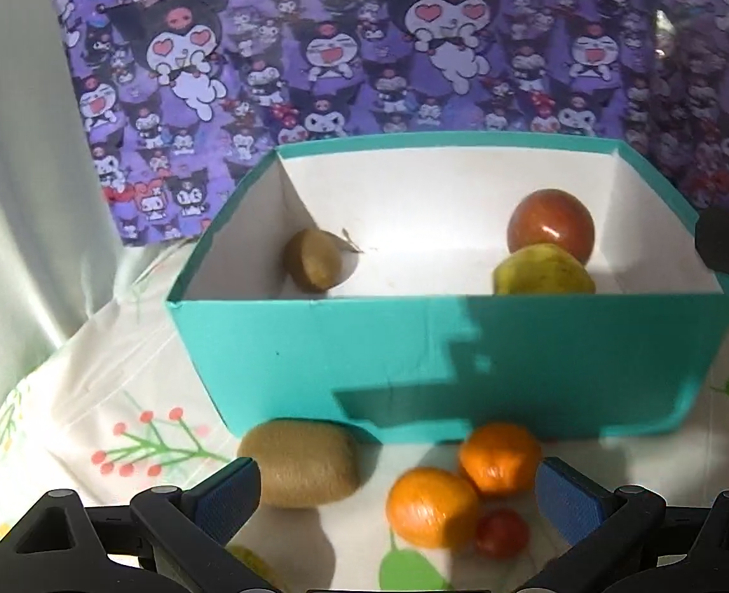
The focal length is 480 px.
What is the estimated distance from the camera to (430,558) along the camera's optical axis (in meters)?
0.21

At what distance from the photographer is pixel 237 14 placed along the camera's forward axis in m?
0.31

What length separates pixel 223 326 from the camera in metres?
0.22

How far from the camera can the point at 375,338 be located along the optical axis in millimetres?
212

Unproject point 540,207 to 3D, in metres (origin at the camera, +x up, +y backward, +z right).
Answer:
(0.069, -0.337, 0.131)

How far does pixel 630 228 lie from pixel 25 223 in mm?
494

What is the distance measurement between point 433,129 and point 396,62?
0.07 metres

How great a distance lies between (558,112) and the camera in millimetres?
350

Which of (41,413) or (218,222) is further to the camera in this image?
(41,413)

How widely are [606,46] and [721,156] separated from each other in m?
0.13

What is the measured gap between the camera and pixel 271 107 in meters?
0.36

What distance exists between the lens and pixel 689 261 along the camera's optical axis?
238mm

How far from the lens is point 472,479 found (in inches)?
8.48

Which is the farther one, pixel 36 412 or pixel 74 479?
pixel 36 412

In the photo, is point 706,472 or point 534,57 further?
point 534,57

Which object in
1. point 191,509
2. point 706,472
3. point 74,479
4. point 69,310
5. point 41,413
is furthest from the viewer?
point 69,310

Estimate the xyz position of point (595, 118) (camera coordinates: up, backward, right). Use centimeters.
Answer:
(15.4, -34.5, 18.9)

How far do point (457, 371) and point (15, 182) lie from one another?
14.55 inches

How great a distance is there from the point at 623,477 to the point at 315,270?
0.872 feet

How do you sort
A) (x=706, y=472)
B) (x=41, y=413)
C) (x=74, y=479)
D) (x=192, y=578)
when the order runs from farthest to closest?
(x=41, y=413)
(x=74, y=479)
(x=706, y=472)
(x=192, y=578)

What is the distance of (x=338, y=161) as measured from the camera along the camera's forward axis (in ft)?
1.25

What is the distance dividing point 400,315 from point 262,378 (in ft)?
0.28

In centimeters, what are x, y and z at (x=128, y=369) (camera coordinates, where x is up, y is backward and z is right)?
(-5.4, -34.7, -19.1)
